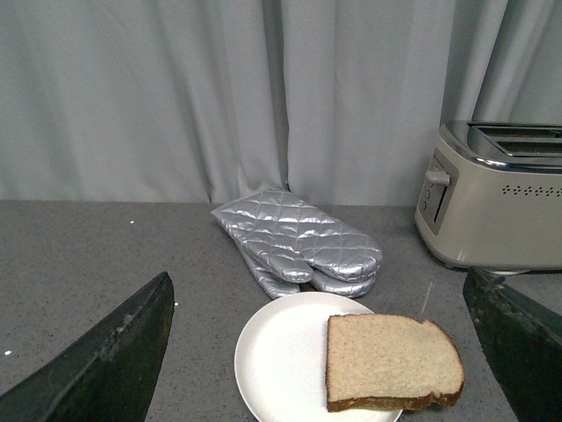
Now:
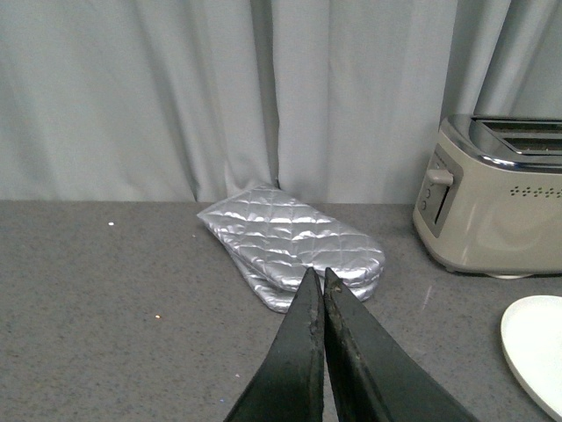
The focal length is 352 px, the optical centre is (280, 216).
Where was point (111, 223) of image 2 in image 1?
[132, 221]
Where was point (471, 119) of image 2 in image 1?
[468, 125]
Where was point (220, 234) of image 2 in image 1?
[231, 229]
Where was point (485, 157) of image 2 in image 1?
[478, 159]
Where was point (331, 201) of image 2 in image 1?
[337, 203]
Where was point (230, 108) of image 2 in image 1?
[244, 115]
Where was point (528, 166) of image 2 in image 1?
[518, 167]
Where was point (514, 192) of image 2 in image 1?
[505, 191]
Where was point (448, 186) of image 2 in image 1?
[445, 187]
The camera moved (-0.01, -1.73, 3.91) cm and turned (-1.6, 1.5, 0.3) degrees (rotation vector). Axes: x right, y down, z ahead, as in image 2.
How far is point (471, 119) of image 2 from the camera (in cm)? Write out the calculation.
Same point in image 1: (468, 125)
Lens distortion: small
With the camera's turn undone = (468, 125) rotated by (1.6, -1.5, -0.3) degrees = (457, 115)
Disparity in x = 457 - 471 = -14 px
Pixels from centre = 457 - 280 = 177 px
Depth = (focal length × move right - pixels from centre × move ahead) / disparity = (352 × (-0.01) - 177 × 3.91) / (-14) = (-3.52 - 692.07) / (-14) = -695.59 / (-14) = 49.7 cm
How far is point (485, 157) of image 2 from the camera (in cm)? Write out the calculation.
Same point in image 1: (478, 159)
Lens distortion: small
With the camera's turn undone = (478, 159) rotated by (1.6, -1.5, -0.3) degrees = (467, 149)
Disparity in x = 467 - 485 = -18 px
Pixels from centre = 467 - 280 = 187 px
Depth = (focal length × move right - pixels from centre × move ahead) / disparity = (352 × (-0.01) - 187 × 3.91) / (-18) = (-3.52 - 731.17) / (-18) = -734.69 / (-18) = 40.8 cm
